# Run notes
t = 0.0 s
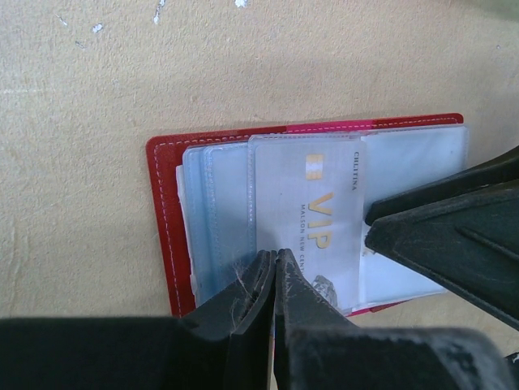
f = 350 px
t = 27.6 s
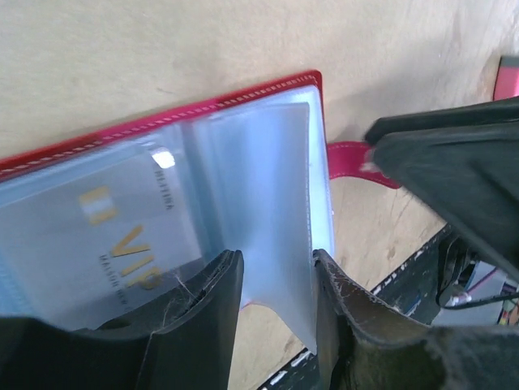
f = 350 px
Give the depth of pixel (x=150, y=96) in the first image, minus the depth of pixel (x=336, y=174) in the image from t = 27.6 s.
-6.0 cm.

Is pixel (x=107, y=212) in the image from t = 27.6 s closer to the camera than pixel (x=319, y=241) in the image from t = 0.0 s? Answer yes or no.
Yes.

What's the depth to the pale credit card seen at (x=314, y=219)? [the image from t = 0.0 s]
Roughly 15.4 cm.

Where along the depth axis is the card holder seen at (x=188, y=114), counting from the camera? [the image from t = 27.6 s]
Roughly 13.1 cm.

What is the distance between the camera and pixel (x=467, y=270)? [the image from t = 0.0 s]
Roughly 13.1 cm.

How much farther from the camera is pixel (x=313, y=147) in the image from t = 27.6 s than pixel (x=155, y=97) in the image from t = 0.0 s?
3.3 cm.

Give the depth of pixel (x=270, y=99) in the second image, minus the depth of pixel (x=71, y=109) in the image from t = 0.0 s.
2.1 cm.

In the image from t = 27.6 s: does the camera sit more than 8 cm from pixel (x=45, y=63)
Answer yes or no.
Yes.

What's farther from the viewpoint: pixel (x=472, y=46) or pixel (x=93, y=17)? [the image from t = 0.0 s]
Pixel (x=472, y=46).

